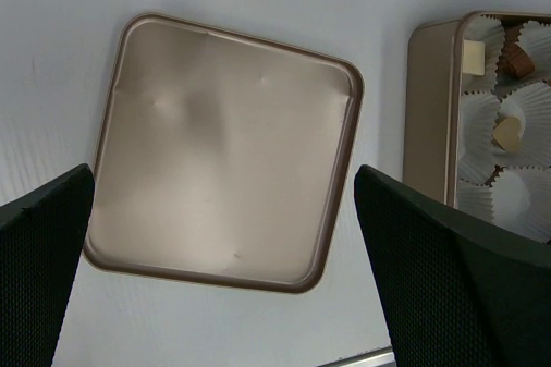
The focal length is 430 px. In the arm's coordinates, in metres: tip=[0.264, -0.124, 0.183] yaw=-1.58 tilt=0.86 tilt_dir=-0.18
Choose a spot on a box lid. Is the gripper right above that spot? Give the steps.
Box lid: pixel (227, 149)
Spot straight below the gripper: (181, 142)
Gap right in the image: about 0.034 m
Gap up in the image: about -0.007 m
Image right, in the arm's axes = (cos(yaw), sin(yaw)) = (cos(-1.58), sin(-1.58)) = (-0.009, -1.000)
Image up, in the arm's axes = (-sin(yaw), cos(yaw)) = (1.000, -0.009)
Move = gap right * image right + gap up * image up = 0.034 * (-0.009, -1.000) + (-0.007) * (1.000, -0.009) = (-0.007, -0.034) m
Target = tip + move = (0.264, -0.124) + (-0.007, -0.034) = (0.257, -0.158) m
Distance to move = sqrt((-0.007)^2 + (-0.034)^2) = 0.035 m
Lined up (within 0.02 m)? 0.035 >= 0.02, so no
